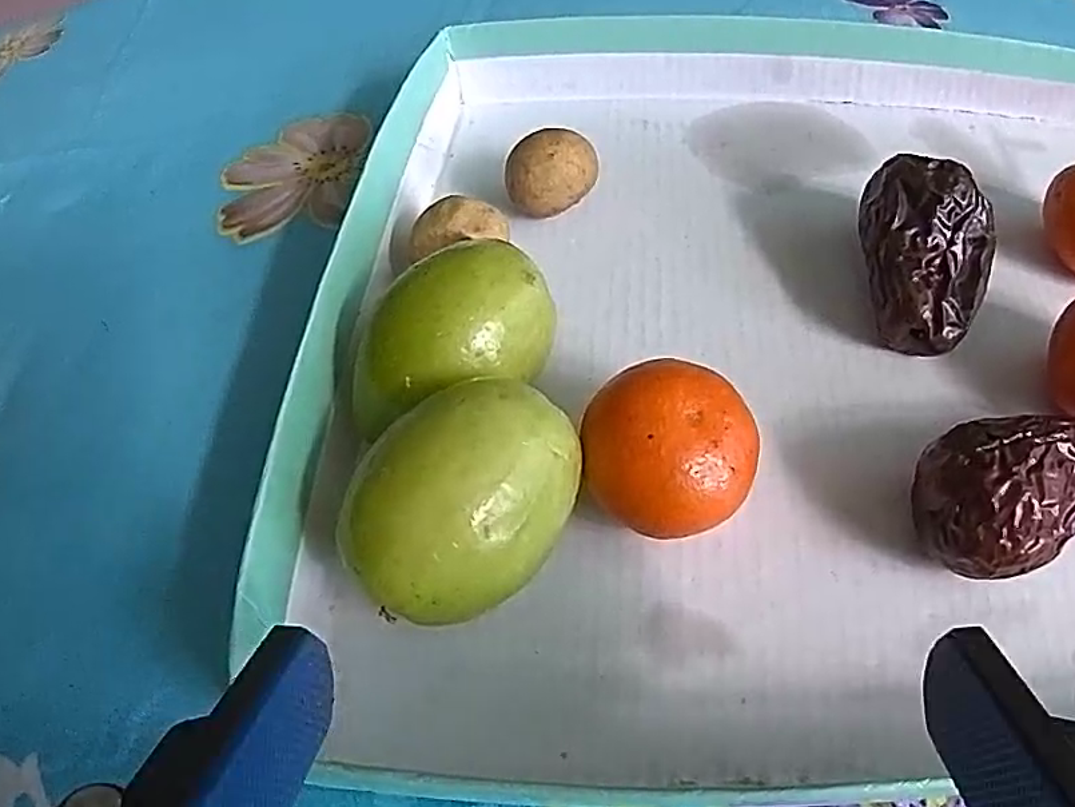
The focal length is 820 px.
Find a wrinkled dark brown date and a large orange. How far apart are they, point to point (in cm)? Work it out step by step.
Wrinkled dark brown date: at (1000, 493), depth ~ 14.7 cm
Large orange: at (667, 432), depth ~ 15.2 cm
Difference in the image plane ~ 6.7 cm
Depth difference = 15.2 - 14.7 = 0.5 cm
Distance = sqrt(difference in the image plane**2 + depth difference**2) = sqrt(6.7**2 + 0.5**2) = 6.7 cm
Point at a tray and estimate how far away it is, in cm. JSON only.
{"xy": [748, 662], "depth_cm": 15.5}
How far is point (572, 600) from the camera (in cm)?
16.4
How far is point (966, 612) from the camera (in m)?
0.16
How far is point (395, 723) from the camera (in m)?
0.15
